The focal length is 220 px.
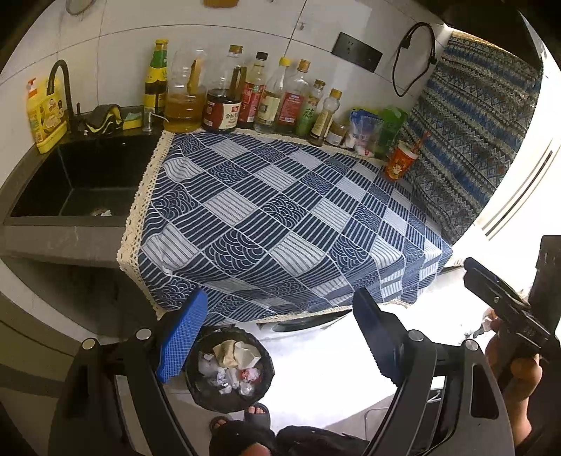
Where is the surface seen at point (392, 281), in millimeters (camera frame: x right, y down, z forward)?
(340, 145, 593)

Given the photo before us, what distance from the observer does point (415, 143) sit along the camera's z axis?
0.68 m

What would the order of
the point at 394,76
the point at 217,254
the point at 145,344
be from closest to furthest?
1. the point at 145,344
2. the point at 217,254
3. the point at 394,76

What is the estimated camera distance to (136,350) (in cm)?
6.2

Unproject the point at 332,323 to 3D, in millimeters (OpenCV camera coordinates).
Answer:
(301, 527, 1188)

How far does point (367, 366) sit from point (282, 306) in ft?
3.31

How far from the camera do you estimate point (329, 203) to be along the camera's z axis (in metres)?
0.48

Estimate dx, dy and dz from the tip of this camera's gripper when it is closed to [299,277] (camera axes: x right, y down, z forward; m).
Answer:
(0.032, 0.043, 0.258)

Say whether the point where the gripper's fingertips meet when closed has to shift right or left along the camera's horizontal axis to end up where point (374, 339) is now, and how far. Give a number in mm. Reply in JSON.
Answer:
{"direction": "right", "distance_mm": 43}

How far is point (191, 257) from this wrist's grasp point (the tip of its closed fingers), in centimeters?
21.8

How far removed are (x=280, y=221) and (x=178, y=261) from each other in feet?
0.65

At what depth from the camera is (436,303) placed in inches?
60.33

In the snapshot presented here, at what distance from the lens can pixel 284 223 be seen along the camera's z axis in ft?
1.33

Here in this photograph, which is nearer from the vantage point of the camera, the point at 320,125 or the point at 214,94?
the point at 214,94

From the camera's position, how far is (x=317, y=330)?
1.18m

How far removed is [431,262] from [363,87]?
2.082 feet

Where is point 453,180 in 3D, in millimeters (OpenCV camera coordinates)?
(560, -175, 528)

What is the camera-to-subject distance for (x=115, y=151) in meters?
0.46

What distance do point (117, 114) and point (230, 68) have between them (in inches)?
14.37

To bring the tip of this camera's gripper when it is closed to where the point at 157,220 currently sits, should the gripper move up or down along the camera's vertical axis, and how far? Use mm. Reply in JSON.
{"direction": "up", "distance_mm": 58}

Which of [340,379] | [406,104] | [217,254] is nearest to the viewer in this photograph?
[217,254]

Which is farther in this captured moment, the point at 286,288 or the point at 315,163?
the point at 315,163

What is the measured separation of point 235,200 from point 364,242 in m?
0.28

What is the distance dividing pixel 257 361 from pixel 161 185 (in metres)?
0.52

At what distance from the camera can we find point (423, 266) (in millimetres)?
571

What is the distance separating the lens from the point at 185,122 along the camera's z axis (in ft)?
1.63

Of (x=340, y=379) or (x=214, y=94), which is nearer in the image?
(x=214, y=94)
